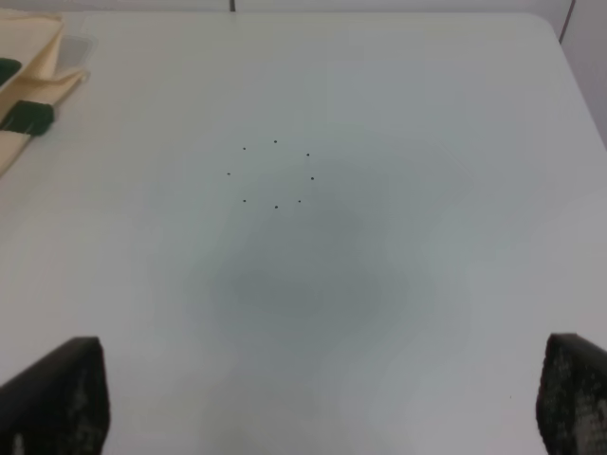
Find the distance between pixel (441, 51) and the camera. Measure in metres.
0.640 m

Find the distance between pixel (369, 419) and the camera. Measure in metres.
0.363 m

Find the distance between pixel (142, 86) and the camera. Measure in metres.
0.589 m

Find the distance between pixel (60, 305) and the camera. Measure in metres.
0.414 m

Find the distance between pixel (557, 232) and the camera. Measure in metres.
0.470 m

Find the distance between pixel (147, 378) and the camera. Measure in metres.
0.379 m

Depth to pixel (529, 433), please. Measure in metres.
0.360 m

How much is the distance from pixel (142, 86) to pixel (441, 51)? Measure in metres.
0.323 m

